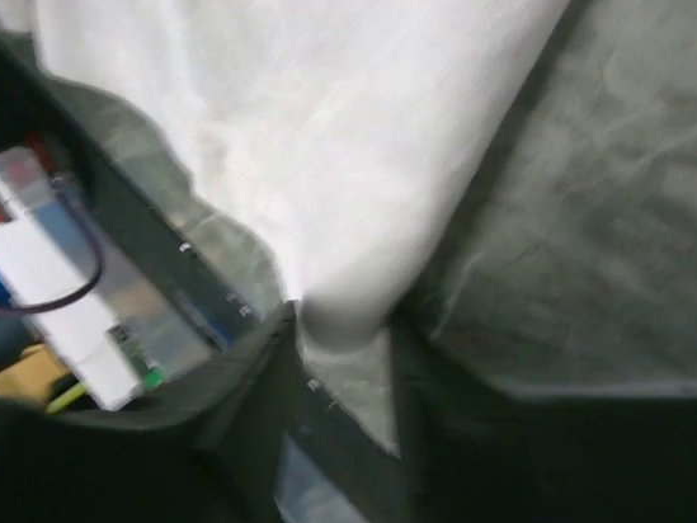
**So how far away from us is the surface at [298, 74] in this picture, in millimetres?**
108mm

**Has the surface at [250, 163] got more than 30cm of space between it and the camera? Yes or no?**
no

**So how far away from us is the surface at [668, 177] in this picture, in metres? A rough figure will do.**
0.07m

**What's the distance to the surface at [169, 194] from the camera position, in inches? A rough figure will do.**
10in

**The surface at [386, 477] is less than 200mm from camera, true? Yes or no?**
no

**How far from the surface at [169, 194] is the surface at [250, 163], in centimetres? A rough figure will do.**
12cm

